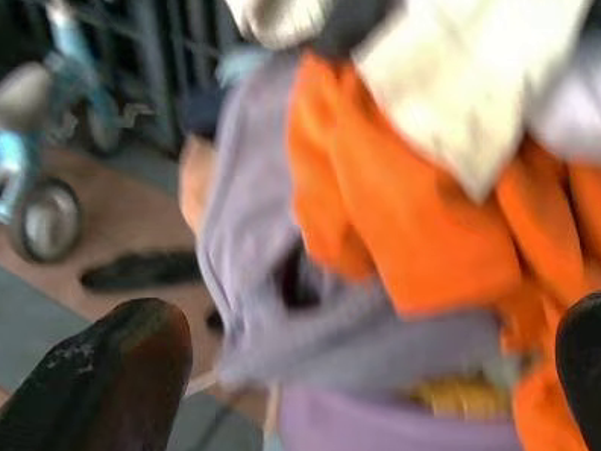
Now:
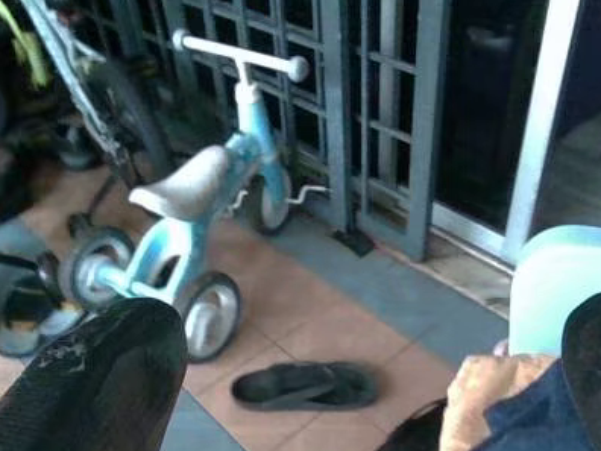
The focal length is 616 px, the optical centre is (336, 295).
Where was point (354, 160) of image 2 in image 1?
[172, 79]
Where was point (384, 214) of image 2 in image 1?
hidden
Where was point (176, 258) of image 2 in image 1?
[11, 172]
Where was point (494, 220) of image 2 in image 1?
hidden
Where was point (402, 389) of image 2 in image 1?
hidden
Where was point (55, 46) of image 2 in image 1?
out of view
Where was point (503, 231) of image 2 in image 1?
hidden
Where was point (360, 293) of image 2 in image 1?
hidden
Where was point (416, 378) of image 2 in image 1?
hidden
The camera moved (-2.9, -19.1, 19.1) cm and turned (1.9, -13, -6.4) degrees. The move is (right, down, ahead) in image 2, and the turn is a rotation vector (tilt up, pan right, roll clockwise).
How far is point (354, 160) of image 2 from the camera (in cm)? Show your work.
Match in image 1: (172, 79)
Lens distortion: small
Without the rotation = (172, 79) rotated by (-1.9, 13, 6.4) degrees = (339, 99)
Disparity in y = 99 - 160 = -61 px
Pixels from centre = 99 - 295 = -196 px
Depth = (focal length · move down - pixels from centre · move ahead) / disparity = (616 · (-19.1) - (-196) · 19.1) / (-61) = (-11765.6 - (-3743.6)) / (-61) = -8022 / (-61) = 131.5 cm
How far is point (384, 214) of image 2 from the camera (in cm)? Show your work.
Match in image 1: hidden, so can't triangulate
Estimated depth ≈ 134.9 cm
